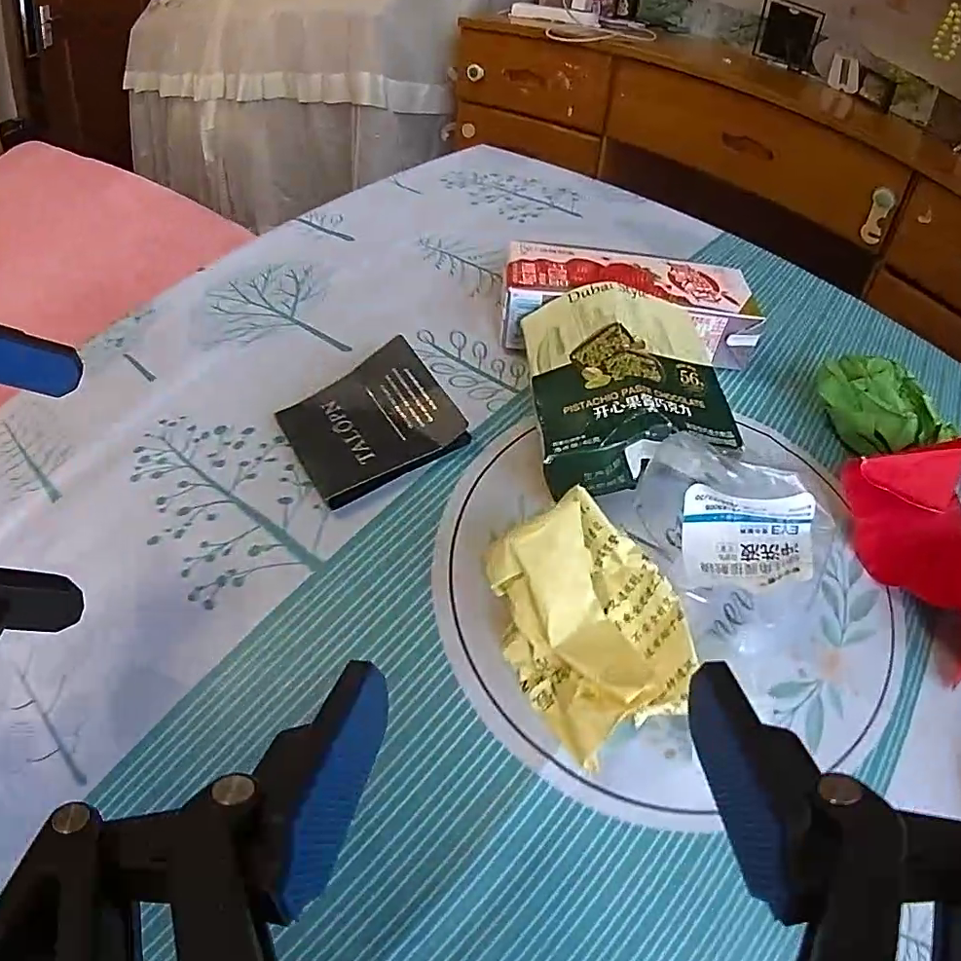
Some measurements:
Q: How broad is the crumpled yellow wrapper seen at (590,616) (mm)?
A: I'd say 57 mm.
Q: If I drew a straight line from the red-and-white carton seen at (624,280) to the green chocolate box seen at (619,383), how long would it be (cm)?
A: They're about 8.3 cm apart.
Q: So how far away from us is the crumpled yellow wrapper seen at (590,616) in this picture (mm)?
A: Close to 180 mm.
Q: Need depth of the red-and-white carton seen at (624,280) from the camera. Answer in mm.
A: 292 mm from the camera.
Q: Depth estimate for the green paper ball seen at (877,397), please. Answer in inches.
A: The depth is 10.6 in.
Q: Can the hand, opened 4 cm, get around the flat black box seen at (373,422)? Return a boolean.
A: false
